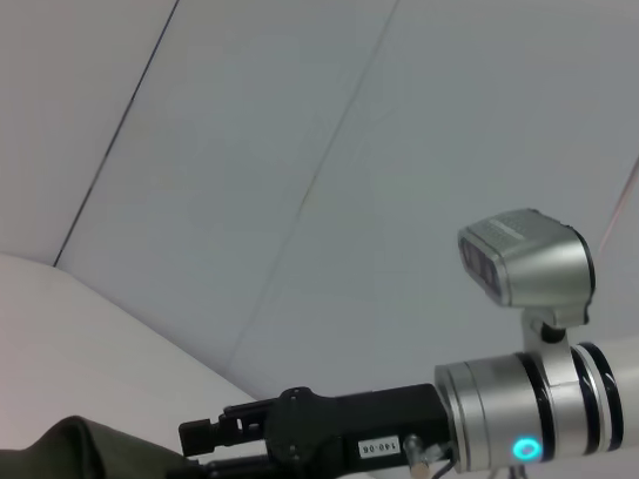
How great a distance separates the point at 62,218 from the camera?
1182 millimetres

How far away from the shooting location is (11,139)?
104.9 centimetres

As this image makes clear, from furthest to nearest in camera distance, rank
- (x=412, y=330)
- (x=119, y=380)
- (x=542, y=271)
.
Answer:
(x=412, y=330), (x=119, y=380), (x=542, y=271)

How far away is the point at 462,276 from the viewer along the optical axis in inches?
35.22

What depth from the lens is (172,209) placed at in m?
1.129

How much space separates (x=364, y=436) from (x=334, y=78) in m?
0.730

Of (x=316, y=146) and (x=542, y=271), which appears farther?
(x=316, y=146)

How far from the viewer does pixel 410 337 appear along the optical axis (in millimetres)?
908

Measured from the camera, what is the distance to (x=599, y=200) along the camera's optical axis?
2.767 ft

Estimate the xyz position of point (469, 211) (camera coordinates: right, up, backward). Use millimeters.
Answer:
(188, 35, -911)

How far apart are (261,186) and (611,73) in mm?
488

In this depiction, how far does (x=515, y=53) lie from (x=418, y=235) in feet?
0.863

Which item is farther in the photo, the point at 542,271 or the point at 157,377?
the point at 157,377

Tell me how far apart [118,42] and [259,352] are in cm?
54.9

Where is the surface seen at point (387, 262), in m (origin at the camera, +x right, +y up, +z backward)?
(0.089, -0.030, -0.946)

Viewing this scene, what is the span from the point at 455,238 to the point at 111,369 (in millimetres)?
444

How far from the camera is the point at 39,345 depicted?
0.751m

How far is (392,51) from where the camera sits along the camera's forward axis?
39.96 inches

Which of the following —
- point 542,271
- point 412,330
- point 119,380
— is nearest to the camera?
point 542,271

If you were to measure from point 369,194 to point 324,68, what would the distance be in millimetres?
215

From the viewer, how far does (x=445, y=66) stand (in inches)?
38.34

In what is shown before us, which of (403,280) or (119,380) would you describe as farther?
(403,280)

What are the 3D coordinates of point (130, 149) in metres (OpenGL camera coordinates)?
(-0.316, 0.151, -1.188)
